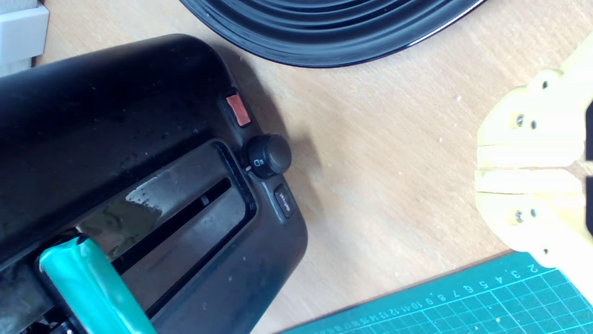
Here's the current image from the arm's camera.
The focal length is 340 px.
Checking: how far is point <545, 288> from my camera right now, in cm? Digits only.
27.9
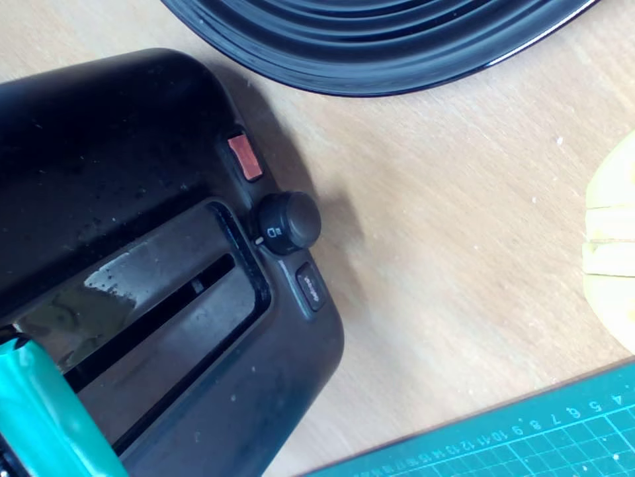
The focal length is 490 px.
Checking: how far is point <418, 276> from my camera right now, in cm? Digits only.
32.9
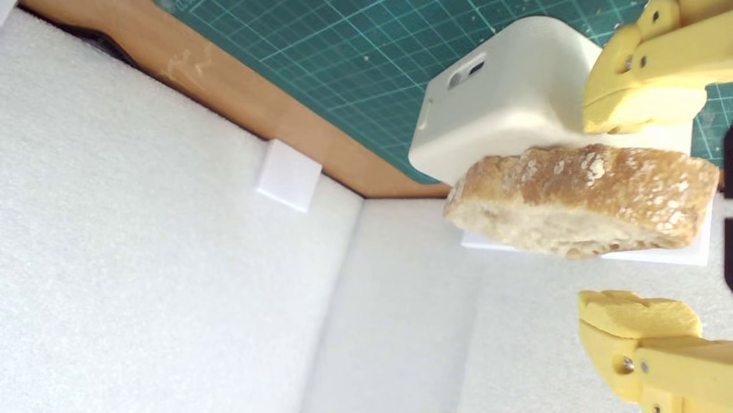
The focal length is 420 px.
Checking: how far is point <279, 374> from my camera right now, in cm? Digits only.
53.0
